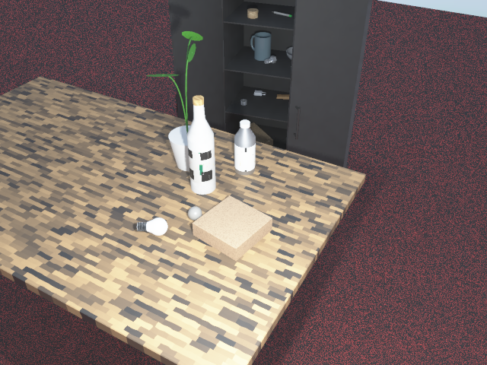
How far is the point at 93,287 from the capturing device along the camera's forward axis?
1.188m

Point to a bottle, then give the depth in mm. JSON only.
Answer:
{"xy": [201, 150], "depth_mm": 1382}

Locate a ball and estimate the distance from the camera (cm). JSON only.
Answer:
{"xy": [195, 213], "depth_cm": 135.6}

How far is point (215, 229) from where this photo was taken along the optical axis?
4.225ft

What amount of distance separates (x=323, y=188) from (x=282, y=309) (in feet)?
1.559

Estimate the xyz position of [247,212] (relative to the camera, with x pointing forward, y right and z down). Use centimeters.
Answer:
(134.1, 1.1, 8.2)

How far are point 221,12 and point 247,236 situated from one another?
1.230 m

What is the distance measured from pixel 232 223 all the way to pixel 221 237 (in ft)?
0.204

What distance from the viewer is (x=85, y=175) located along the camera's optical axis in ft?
5.092

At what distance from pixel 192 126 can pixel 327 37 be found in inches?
34.03

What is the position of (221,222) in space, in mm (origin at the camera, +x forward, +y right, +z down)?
(1309, -57, 106)

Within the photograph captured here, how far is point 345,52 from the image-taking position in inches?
79.41

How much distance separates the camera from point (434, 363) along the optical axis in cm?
182.9

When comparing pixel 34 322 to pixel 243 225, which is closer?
pixel 243 225

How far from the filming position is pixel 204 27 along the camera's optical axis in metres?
2.082

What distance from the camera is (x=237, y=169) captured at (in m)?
1.554

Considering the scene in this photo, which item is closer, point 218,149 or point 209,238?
point 209,238

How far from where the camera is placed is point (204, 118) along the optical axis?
135.4cm

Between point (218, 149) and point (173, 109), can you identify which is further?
point (173, 109)
